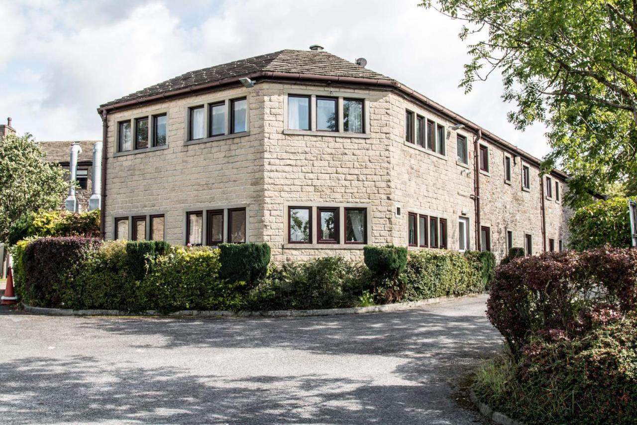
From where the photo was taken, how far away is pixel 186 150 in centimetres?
1867

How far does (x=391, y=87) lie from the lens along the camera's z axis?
59.3 feet

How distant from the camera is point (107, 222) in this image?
66.7ft

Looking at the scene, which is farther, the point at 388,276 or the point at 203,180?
the point at 203,180

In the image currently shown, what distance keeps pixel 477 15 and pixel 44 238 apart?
11.8 m

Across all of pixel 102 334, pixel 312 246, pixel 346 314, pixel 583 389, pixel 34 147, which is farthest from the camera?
pixel 34 147

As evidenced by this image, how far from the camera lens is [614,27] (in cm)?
1223

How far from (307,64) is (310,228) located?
17.0ft

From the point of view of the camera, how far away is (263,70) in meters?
17.2

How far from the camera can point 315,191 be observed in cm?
1727

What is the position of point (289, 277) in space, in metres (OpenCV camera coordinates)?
(-0.71, 1.58, 14.69)

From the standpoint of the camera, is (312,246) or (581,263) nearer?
(581,263)

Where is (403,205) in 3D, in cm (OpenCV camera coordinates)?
(259, -23, 1830)

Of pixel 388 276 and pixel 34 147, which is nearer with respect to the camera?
pixel 388 276

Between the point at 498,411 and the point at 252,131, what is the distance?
511 inches

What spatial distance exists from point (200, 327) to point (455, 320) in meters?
5.38

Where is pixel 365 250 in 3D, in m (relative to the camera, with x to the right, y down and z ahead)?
(1.19, 0.97, 15.18)

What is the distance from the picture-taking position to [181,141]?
18.8 meters

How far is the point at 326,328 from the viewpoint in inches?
465

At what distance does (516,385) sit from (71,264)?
1207 cm

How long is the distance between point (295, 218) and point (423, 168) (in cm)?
511

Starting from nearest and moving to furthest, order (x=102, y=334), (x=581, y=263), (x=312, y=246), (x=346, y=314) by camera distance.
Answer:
(x=581, y=263), (x=102, y=334), (x=346, y=314), (x=312, y=246)

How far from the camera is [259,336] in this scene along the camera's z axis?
1082cm
